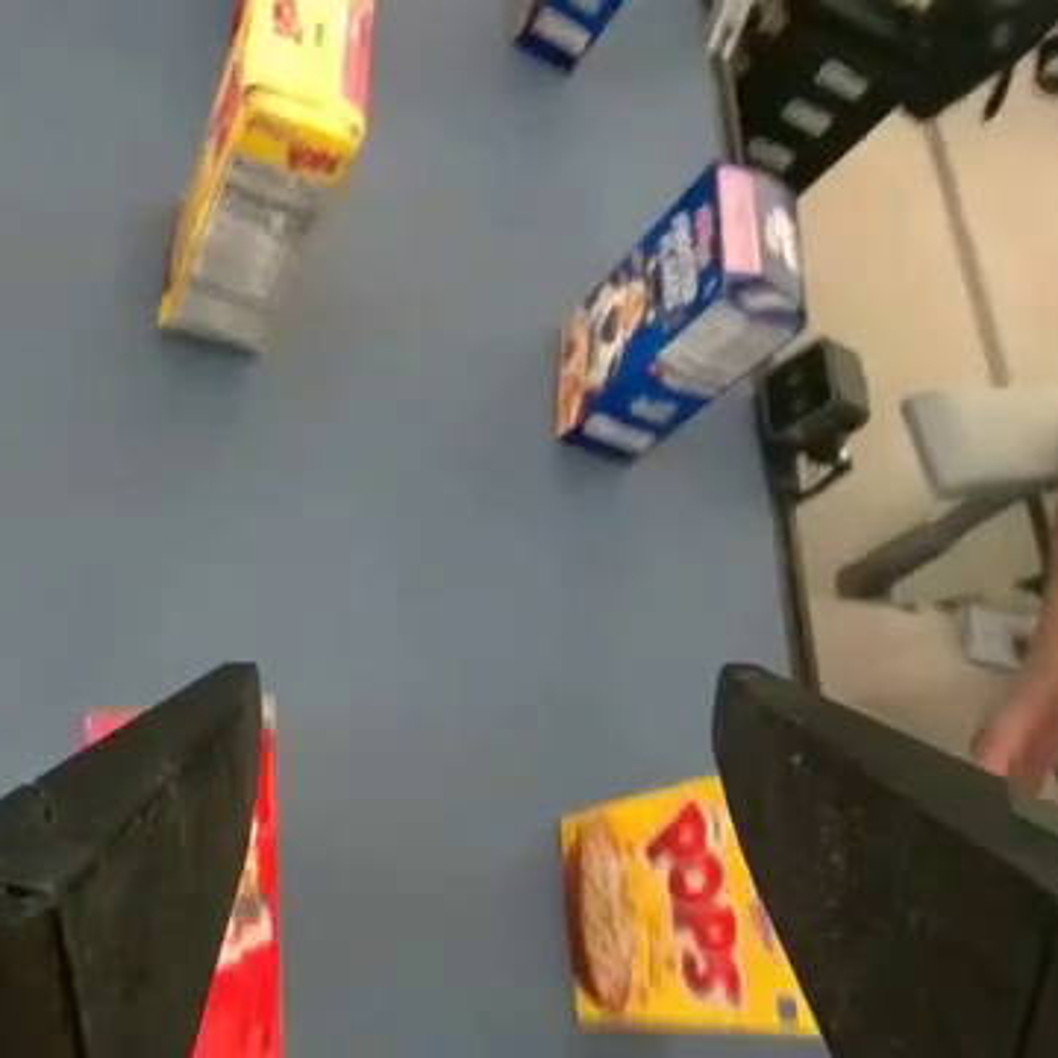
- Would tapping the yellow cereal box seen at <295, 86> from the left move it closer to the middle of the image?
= yes
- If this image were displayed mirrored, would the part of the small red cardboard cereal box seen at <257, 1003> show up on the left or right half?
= right
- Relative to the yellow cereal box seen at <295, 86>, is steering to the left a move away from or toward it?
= toward
